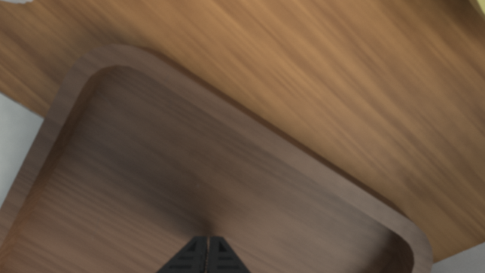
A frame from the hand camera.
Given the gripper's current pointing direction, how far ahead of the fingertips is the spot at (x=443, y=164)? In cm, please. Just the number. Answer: 0.7
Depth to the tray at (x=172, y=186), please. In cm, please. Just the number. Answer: 13.3
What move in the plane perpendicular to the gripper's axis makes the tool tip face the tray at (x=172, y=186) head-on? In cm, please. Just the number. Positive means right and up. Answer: (-1.7, +2.6)
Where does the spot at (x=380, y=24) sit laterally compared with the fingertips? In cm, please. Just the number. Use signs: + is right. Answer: +7.1
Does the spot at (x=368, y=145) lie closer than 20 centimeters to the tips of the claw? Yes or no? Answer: Yes
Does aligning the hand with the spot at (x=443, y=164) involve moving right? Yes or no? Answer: Yes
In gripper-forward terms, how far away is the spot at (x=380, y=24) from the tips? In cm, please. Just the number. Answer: 1.0
